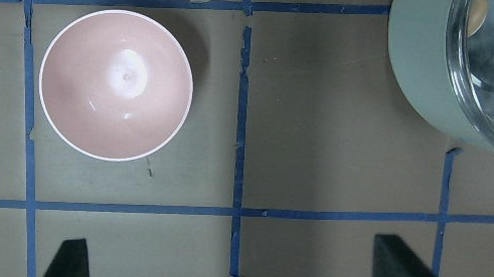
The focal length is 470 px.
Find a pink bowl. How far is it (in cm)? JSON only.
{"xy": [115, 78], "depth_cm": 50.7}
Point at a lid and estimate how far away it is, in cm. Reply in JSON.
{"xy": [477, 41], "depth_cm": 46.6}
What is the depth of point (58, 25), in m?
0.51
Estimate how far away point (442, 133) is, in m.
0.52
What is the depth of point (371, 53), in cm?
50.9
